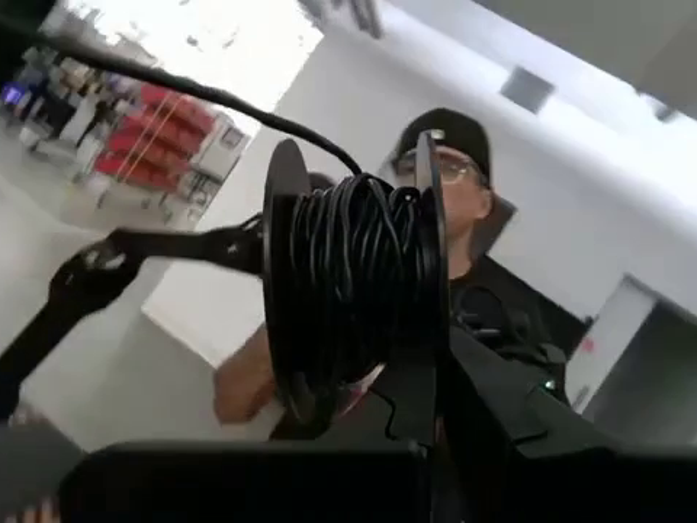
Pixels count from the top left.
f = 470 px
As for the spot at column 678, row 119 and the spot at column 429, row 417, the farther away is the spot at column 678, row 119.
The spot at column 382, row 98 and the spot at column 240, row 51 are 4 ft apart.
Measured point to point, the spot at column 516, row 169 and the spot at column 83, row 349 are 10 ft apart.
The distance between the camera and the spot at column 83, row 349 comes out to 9 ft.
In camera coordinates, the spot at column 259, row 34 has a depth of 13 ft.
